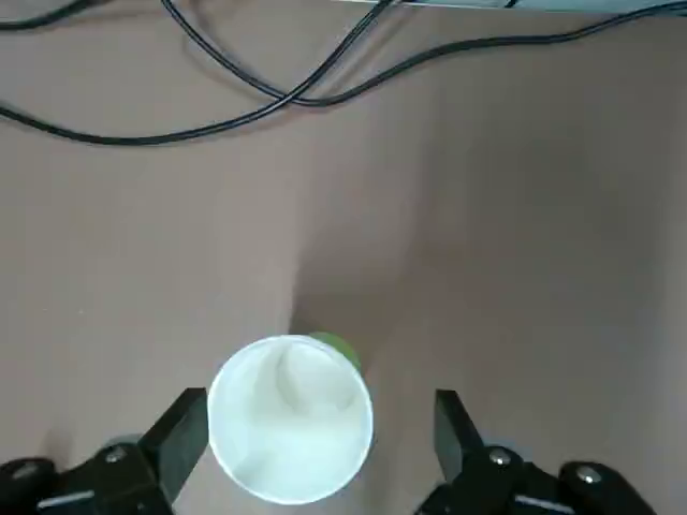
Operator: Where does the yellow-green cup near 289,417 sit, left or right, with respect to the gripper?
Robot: left
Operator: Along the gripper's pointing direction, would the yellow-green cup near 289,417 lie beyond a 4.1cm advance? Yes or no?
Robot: yes
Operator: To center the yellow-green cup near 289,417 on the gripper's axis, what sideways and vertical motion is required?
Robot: 2.6cm left / 5.2cm down
